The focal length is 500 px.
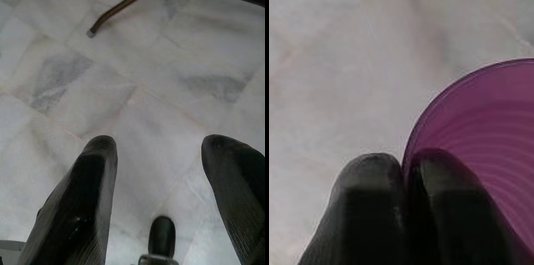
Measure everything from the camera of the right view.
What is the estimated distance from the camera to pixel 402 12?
0.70m

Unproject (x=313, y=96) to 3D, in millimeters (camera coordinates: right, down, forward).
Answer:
(-125, -51, 697)

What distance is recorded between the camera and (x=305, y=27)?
70.3 cm

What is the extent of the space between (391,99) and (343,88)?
0.07m

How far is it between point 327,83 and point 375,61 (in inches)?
2.89

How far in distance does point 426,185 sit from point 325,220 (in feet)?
0.06

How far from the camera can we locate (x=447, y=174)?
0.08 m

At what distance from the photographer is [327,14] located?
703 millimetres

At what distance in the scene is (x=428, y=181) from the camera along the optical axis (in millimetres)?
80

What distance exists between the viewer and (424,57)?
696 mm

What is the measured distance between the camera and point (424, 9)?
0.70 meters

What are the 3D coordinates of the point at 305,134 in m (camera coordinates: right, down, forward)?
(-0.137, 0.003, 0.695)

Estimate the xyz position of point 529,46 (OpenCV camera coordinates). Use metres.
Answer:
(0.175, -0.118, 0.701)

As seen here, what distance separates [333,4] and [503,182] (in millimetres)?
615

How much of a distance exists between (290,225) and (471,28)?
37.2 centimetres

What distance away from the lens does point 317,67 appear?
2.294ft

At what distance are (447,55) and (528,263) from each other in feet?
2.11

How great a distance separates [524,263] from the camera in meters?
0.07
